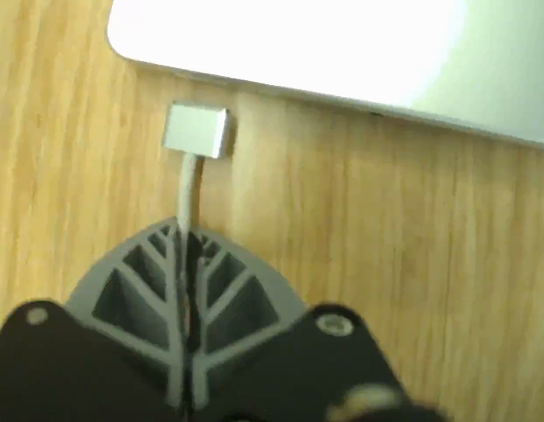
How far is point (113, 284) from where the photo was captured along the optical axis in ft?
0.292

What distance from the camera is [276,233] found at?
0.122 meters

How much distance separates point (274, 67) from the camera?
0.334 feet

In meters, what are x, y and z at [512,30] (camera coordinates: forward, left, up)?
(0.100, -0.060, 0.042)

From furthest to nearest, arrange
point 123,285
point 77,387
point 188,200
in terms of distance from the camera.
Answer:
point 188,200, point 123,285, point 77,387

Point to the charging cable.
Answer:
(187, 186)

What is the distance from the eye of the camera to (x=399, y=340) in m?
0.124

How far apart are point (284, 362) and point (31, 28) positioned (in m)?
0.122

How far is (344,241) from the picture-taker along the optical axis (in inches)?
4.81

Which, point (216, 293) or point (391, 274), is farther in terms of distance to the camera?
point (391, 274)

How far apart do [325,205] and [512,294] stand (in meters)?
0.056

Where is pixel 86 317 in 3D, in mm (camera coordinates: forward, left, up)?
(80, 35, -21)

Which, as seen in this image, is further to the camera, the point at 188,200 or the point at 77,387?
the point at 188,200

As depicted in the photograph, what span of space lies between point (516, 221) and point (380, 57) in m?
0.059

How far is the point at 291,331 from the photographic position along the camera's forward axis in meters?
0.080

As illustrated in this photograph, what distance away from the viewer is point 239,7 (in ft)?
0.328

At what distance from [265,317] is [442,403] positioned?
69 mm

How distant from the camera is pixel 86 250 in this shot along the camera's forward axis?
124 mm
